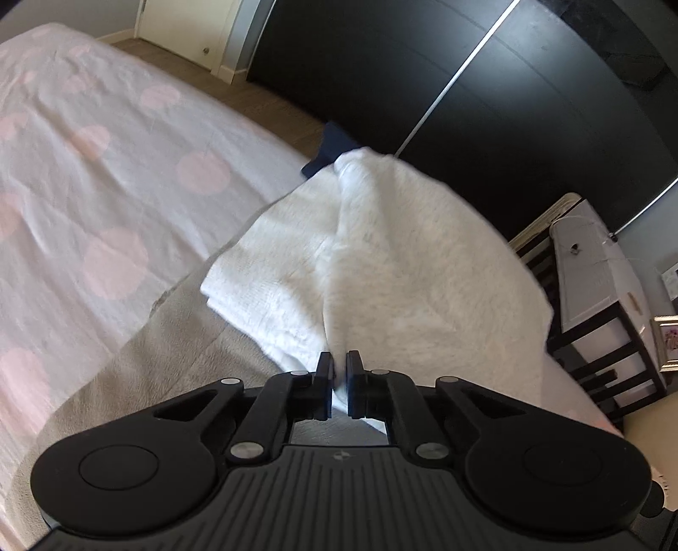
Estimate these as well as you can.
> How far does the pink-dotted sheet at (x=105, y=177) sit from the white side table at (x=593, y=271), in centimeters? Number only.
84.2
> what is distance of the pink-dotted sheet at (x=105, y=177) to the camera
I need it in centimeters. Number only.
25.1
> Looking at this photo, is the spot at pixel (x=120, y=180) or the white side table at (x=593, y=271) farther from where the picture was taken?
white side table at (x=593, y=271)
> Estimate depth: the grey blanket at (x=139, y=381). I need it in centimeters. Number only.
16.2
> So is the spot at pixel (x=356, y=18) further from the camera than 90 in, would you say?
No
